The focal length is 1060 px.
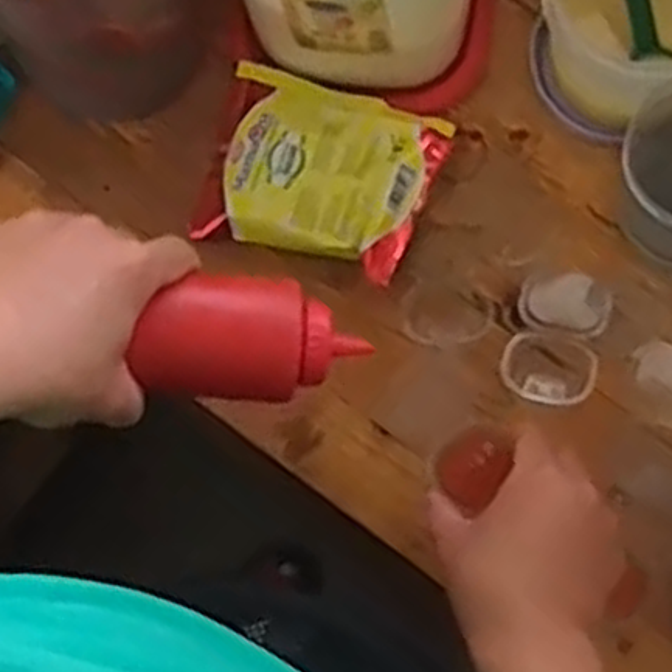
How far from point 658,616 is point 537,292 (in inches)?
8.06

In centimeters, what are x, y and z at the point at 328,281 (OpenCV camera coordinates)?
(-0.4, -3.3, 66.2)

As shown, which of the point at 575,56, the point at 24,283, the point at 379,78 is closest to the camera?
the point at 24,283

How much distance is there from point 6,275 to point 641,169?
395mm

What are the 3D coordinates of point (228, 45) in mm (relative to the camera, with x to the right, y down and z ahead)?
(-67, -185, 700)

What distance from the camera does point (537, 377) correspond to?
2.051 ft

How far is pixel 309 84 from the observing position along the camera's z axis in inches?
26.98

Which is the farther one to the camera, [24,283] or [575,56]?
[575,56]

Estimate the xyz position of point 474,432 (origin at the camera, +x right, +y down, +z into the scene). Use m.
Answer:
(0.083, 0.057, 0.626)

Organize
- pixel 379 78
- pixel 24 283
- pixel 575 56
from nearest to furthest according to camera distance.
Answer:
pixel 24 283
pixel 575 56
pixel 379 78

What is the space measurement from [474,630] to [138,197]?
35.5 centimetres

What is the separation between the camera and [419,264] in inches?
25.87

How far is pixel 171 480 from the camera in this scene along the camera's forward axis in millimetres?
1223

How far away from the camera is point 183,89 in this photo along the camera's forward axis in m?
0.72

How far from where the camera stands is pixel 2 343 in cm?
44.2

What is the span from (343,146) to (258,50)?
0.09 m

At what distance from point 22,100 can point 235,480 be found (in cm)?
59.9

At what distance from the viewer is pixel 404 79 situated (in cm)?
68.1

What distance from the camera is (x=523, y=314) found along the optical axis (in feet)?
2.10

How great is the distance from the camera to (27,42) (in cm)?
69.1

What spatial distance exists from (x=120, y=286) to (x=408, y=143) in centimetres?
24.6

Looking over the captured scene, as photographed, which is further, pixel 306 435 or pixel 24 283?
pixel 306 435
